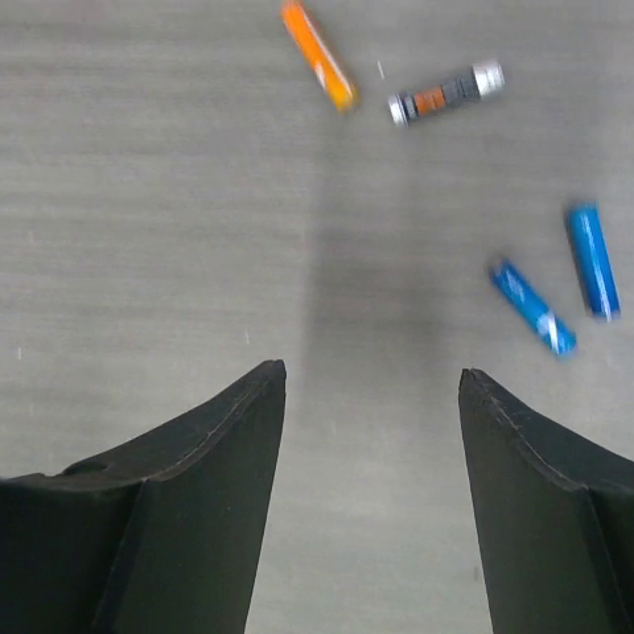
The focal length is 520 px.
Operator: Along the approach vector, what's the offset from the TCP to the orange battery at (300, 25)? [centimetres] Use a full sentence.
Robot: Ignoring sideways offset, the orange battery at (300, 25) is ahead of the fingertips along the tool axis by 12.4 centimetres.
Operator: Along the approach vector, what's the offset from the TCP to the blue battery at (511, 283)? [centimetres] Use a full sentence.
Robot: Ignoring sideways offset, the blue battery at (511, 283) is ahead of the fingertips along the tool axis by 5.4 centimetres.
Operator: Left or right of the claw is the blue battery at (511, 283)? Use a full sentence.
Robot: The blue battery at (511, 283) lies to the gripper's right.
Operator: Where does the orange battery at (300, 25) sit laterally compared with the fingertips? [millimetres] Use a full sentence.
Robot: Laterally, the orange battery at (300, 25) lies away from the gripper tips by 27 millimetres left.
